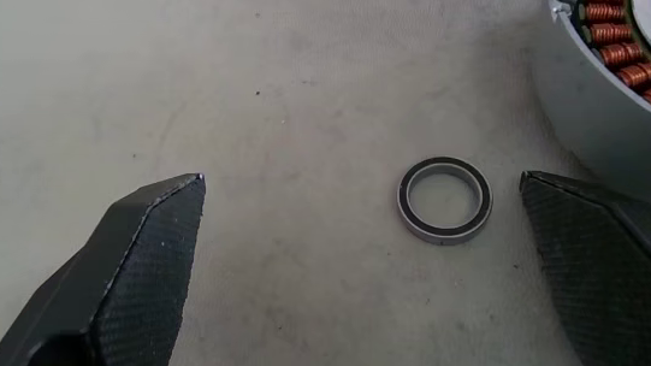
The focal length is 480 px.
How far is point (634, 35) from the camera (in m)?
0.094
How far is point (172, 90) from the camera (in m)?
0.141
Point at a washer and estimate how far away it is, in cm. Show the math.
Pixel: (445, 165)
Edges: (397, 201), (491, 201)
Size in the image = 491 − 397 = 94 px
True size ≈ 2.0 cm
Distance from the camera = focal length × true size / size in the image = 480 × 2.0 / 94 = 10.2 cm
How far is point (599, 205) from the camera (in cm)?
7.3
